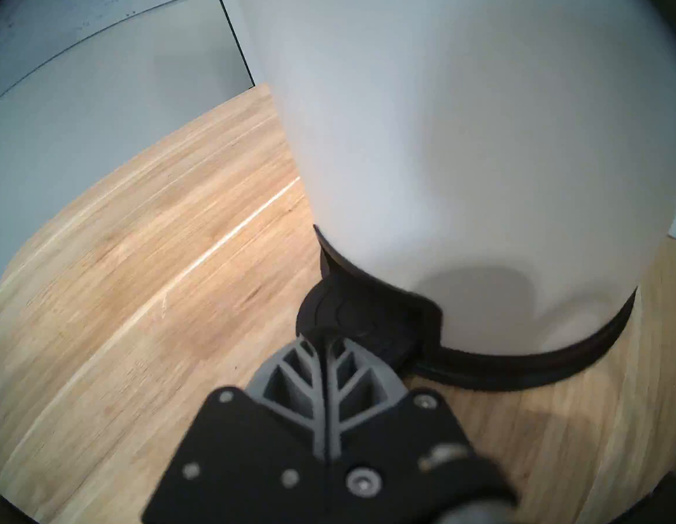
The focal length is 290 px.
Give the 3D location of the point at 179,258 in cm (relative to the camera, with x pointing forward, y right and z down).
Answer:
(22.7, -13.4, -0.3)

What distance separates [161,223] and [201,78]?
188.9 cm

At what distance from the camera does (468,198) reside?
6.6 centimetres

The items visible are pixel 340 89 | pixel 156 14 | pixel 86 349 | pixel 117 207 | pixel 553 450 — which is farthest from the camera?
pixel 156 14

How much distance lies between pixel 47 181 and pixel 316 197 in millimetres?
1900

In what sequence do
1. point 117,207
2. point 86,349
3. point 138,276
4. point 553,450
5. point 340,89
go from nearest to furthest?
1. point 340,89
2. point 553,450
3. point 86,349
4. point 138,276
5. point 117,207

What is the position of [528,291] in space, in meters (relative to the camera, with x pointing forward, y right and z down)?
(0.078, 0.055, 0.008)

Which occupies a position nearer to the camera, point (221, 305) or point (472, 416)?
point (472, 416)

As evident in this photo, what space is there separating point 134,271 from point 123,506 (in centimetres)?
18.9

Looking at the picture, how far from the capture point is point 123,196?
14.98 inches

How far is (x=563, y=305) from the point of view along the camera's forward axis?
8.0cm

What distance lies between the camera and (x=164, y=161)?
43.7 centimetres

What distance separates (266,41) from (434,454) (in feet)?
0.36

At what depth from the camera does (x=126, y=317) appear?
0.19 m

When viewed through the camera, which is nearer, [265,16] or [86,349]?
[265,16]

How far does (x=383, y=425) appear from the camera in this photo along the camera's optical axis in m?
0.07

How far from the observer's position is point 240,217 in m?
0.25

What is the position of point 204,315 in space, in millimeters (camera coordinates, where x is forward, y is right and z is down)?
(175, -86, 34)

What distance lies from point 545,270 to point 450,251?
2.6 centimetres

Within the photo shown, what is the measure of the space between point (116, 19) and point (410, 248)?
2.05m

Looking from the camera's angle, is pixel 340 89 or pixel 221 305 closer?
pixel 340 89

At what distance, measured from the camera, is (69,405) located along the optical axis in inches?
5.71

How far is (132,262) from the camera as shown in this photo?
24.2cm
